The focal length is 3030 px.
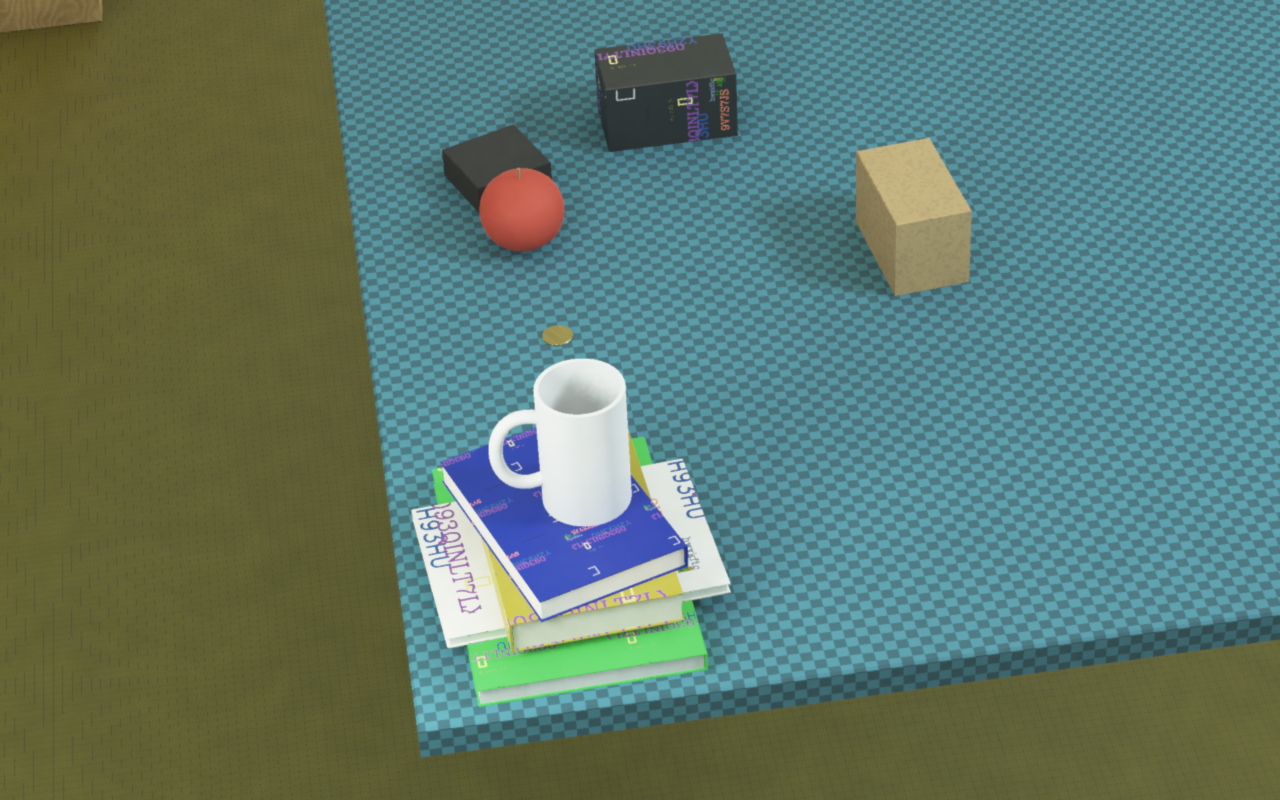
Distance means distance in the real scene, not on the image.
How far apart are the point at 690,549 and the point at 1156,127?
2.299ft

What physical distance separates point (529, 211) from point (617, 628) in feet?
1.590

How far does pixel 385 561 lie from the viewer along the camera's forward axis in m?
3.541

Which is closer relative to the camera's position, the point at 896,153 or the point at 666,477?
the point at 666,477

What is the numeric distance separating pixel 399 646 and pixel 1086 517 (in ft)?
4.238

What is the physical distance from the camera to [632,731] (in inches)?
130.56

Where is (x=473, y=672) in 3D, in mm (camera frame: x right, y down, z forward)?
(-121, 199, 2209)

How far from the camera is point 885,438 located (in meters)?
2.390

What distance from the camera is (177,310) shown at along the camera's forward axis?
3.921 metres

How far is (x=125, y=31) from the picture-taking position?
174.49 inches

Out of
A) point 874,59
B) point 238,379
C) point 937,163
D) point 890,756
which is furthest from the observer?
point 238,379

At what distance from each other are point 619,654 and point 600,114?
0.695 metres

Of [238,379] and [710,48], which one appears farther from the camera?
[238,379]

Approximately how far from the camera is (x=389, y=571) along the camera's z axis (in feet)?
11.573

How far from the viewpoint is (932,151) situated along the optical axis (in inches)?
100.58

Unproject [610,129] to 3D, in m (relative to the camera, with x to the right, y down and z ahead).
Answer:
(-0.026, -0.240, 2.686)

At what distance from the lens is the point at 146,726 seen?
10.998 feet

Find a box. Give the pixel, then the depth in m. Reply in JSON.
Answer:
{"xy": [913, 216], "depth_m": 2.486}
